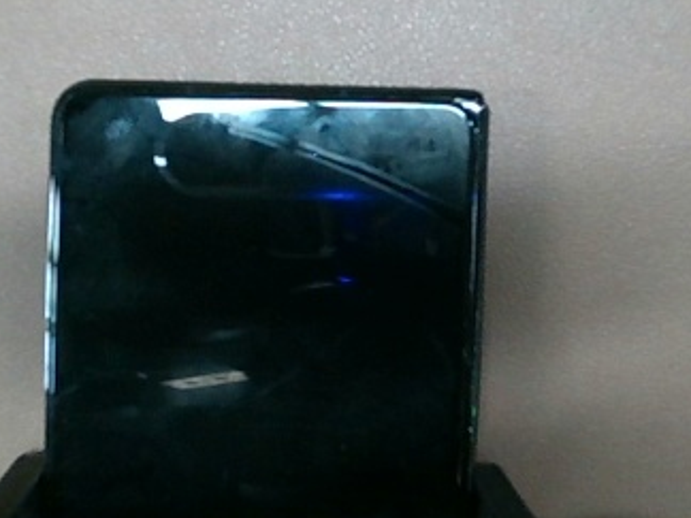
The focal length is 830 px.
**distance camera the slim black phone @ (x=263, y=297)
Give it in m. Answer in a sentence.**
The slim black phone @ (x=263, y=297) appears at a camera distance of 0.13 meters.

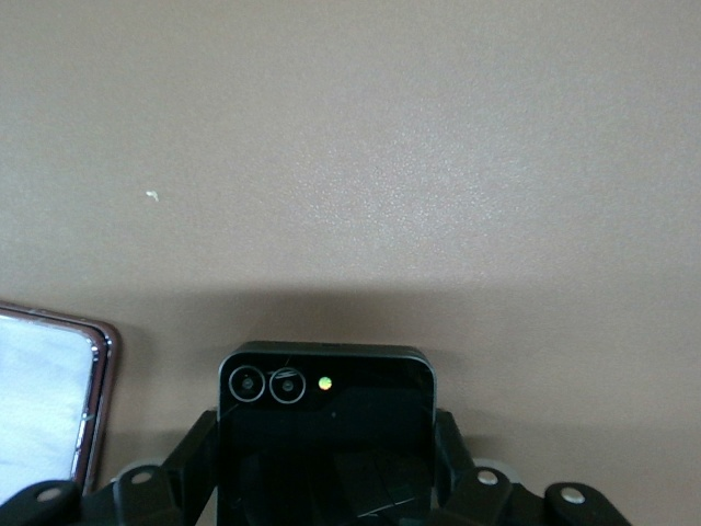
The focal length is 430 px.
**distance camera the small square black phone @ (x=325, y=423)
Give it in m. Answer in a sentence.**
The small square black phone @ (x=325, y=423) appears at a camera distance of 0.13 meters.

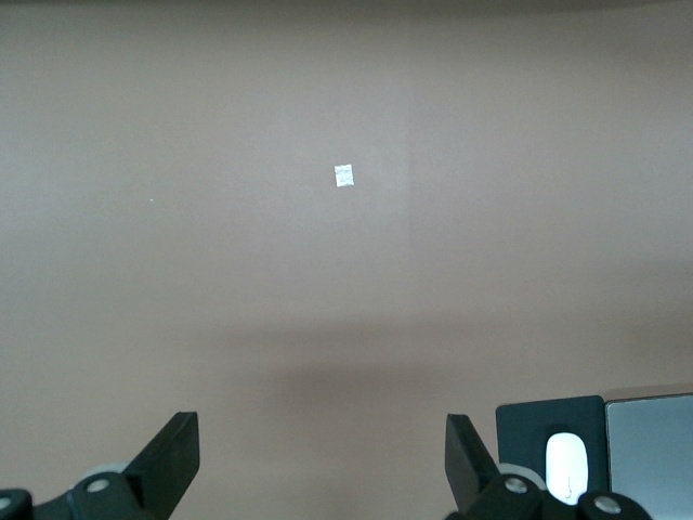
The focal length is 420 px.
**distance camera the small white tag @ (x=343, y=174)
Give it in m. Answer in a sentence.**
The small white tag @ (x=343, y=174) appears at a camera distance of 0.60 meters.

